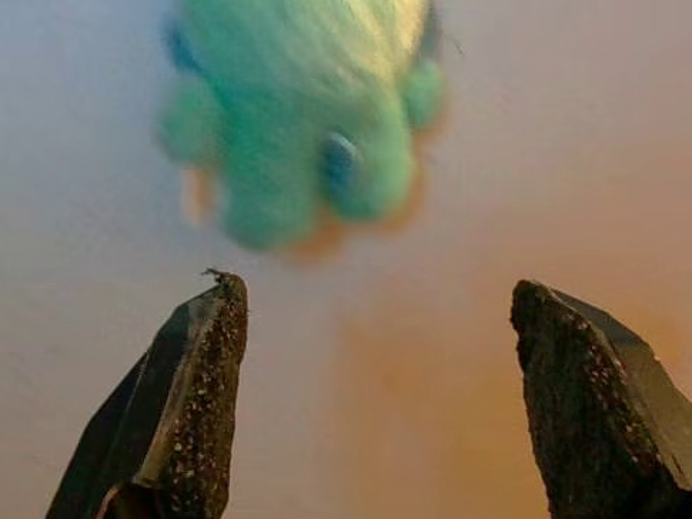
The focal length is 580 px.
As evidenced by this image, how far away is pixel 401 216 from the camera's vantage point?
7.23 inches

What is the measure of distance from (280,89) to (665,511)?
127 mm

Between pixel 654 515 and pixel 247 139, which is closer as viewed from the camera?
pixel 654 515

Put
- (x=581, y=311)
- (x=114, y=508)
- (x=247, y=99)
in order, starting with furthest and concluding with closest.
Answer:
1. (x=247, y=99)
2. (x=581, y=311)
3. (x=114, y=508)

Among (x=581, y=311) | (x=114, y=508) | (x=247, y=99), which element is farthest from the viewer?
(x=247, y=99)

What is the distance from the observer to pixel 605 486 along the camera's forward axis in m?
0.078

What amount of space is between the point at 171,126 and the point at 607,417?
13.5cm

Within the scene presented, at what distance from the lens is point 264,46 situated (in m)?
0.151

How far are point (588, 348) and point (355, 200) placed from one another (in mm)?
104

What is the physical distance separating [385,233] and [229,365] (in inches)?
3.84

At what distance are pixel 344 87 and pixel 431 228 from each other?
0.053 metres

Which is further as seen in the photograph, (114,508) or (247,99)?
(247,99)

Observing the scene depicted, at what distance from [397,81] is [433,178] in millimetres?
32

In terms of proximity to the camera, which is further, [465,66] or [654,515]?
[465,66]

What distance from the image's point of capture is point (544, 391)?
10.0 cm

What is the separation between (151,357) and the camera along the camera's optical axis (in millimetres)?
82

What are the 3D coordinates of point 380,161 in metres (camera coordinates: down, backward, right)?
(-0.029, -0.172, 0.010)

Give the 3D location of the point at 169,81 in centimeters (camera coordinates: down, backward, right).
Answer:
(-5.3, -17.0, -5.3)

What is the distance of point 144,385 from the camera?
0.078 meters

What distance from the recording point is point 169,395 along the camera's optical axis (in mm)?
77

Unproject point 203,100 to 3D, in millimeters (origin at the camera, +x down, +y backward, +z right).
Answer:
(-45, -159, -40)

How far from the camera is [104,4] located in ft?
0.534

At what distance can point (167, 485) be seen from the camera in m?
0.072
